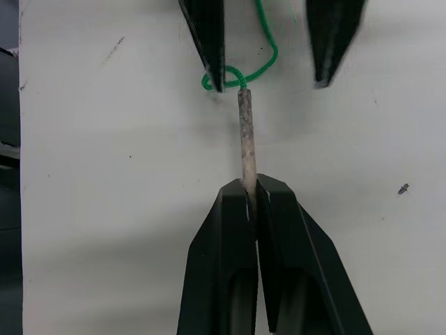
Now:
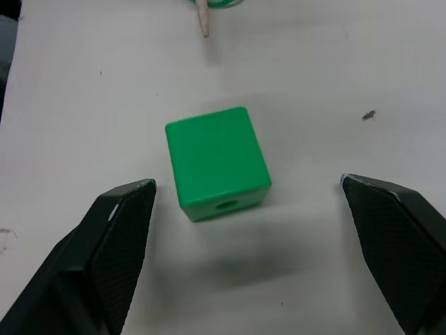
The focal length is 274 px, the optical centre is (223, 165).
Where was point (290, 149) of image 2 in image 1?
[338, 235]
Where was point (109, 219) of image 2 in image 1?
on the gripper
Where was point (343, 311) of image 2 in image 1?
out of view
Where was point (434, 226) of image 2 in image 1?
on the gripper
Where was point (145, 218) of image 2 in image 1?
on the gripper
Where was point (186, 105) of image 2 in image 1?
hidden
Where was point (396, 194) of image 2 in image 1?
on the gripper
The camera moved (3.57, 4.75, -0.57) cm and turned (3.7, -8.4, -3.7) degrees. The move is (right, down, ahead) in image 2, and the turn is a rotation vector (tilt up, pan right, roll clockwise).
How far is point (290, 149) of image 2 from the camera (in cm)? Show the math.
Same point in image 1: (338, 235)
Lens distortion: small
Without the rotation = (338, 235) rotated by (-3.7, 8.4, 3.7) degrees = (386, 270)
Disparity in y = 270 − 149 = 121 px
Pixels from centre = 270 − 165 = 105 px
Depth = (focal length × move down − pixels from centre × move ahead) ÷ disparity = (274 × 4.75 − 105 × (-0.57)) ÷ 121 = (1301.5 − (-59.85)) ÷ 121 = 1361.35 ÷ 121 = 11.3 cm
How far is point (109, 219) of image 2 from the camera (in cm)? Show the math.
Same point in image 1: it moves with the camera, so can't triangulate
Depth by eye ≈ 6.6 cm
